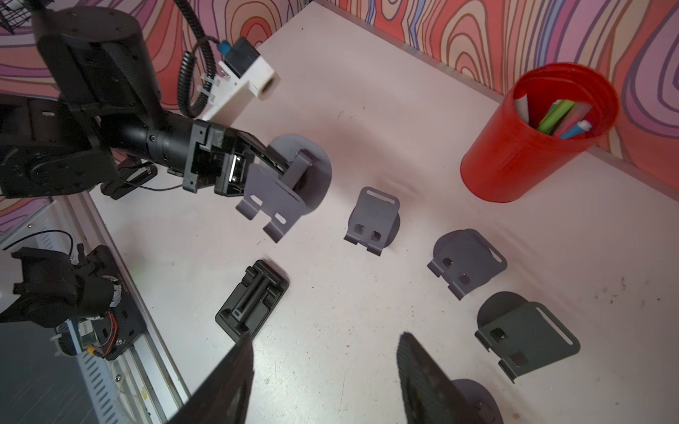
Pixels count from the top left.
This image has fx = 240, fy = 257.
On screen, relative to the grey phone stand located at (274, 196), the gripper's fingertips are lower.
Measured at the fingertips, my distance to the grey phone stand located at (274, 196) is 16.2 centimeters.
